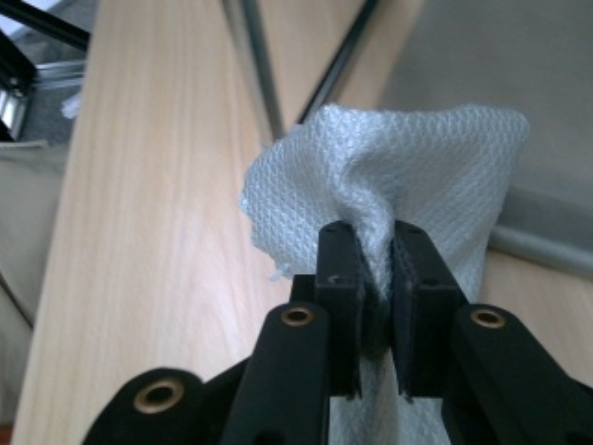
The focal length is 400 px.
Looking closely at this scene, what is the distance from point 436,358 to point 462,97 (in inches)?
6.07

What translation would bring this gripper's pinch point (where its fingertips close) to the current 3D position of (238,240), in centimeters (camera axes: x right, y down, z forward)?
(-4.2, 0.1, 5.8)

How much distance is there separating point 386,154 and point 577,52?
171 mm

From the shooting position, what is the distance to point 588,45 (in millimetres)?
190

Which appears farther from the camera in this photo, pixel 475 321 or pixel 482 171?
pixel 482 171

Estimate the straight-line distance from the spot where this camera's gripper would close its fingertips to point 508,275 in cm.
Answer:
7.2

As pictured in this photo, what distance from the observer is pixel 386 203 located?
91 millimetres

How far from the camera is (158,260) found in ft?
0.559

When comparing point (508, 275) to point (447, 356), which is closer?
point (447, 356)

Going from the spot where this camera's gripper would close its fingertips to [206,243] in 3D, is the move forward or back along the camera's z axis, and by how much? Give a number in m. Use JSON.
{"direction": "forward", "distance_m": 0.059}

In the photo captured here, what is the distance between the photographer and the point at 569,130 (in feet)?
0.555

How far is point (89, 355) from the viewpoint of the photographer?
156mm

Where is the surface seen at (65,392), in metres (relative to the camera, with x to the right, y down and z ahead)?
(-0.083, 0.061, 0.151)

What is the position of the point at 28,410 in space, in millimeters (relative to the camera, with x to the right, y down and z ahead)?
(-95, 67, 151)

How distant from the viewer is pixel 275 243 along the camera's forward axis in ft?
0.360

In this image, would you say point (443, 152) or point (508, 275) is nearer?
point (443, 152)

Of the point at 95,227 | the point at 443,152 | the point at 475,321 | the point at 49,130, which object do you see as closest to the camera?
the point at 475,321

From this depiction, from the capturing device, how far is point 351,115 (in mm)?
89

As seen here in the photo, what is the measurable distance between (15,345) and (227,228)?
0.533 feet

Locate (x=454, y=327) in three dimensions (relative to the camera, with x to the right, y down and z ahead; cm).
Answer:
(2.6, 1.7, 6.3)

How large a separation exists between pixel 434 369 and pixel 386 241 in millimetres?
29

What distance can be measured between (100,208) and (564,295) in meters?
0.193

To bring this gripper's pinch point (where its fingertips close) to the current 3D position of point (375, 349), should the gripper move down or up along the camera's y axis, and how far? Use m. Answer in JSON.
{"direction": "down", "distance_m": 0.020}

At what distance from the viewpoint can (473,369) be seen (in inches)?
2.17

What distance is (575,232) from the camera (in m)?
0.148

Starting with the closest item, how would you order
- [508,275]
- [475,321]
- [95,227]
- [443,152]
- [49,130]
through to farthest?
[475,321]
[443,152]
[508,275]
[95,227]
[49,130]

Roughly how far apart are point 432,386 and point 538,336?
8.9 centimetres
